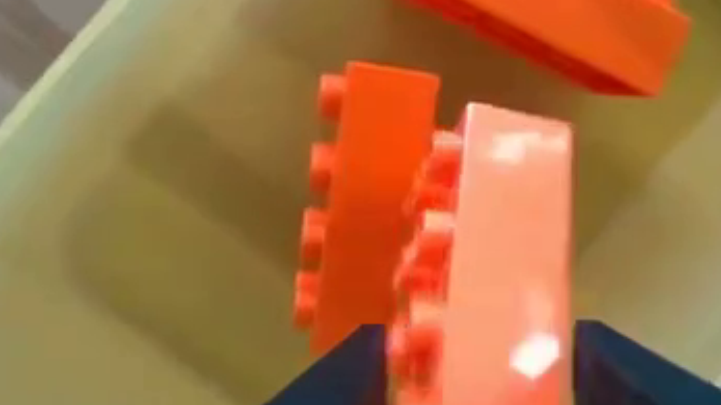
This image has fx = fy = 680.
Query: What's the distance to pixel (616,136) from the camera position (millimeters)?
Result: 184
Query: Hey, which is nearer the camera, the orange-red block seen at (487,308) or pixel (244,179)?
Result: orange-red block seen at (487,308)
Query: I need to know if pixel (630,183) is closer than 300 millimeters to the camera. True or false?
Result: True
Query: What's the camera depth reading for pixel (117,221) (millimeters)?
Result: 176
